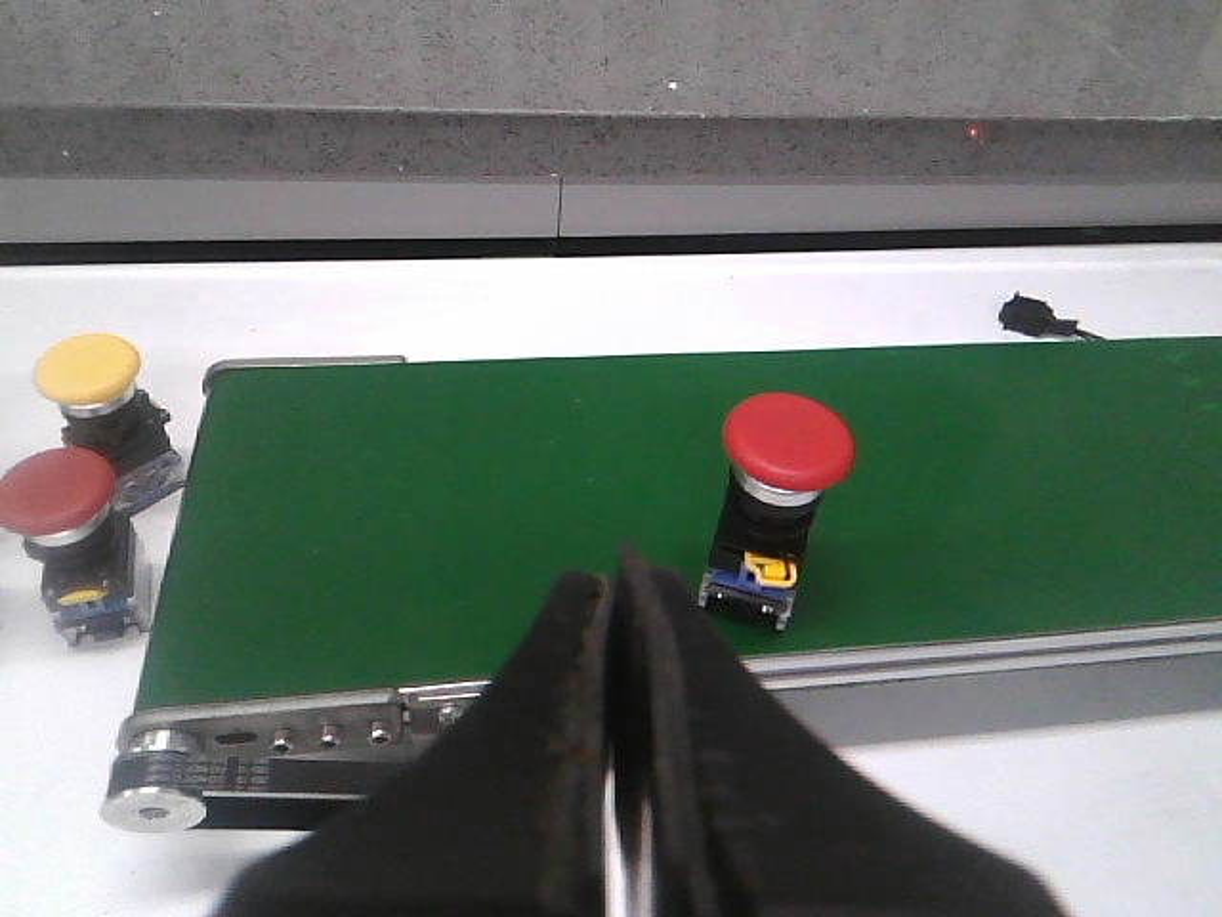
Order the green conveyor belt and the red button at (787, 440) by distance to the camera: which is closest?
The red button
How wide is the red button at (787, 440), for grasping purposes?
39 millimeters
